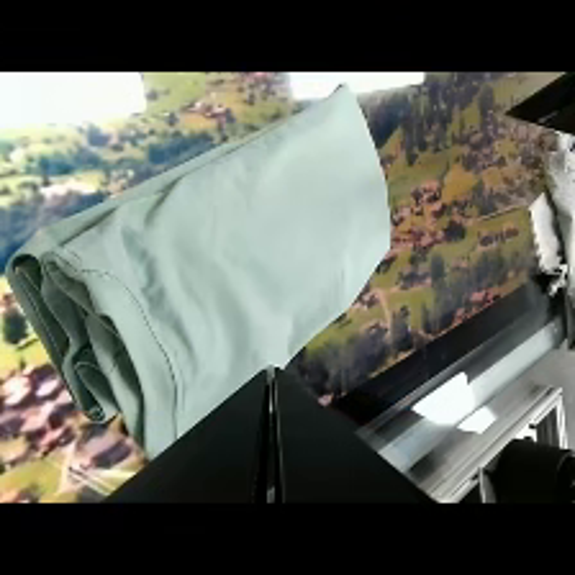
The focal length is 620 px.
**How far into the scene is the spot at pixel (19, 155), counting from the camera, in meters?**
0.38m

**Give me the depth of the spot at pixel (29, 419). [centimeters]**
40cm

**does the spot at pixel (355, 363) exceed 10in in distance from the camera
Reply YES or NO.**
YES

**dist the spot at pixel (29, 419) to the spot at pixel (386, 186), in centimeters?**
41cm

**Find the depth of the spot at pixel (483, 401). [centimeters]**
78cm

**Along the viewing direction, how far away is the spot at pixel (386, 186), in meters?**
0.63m

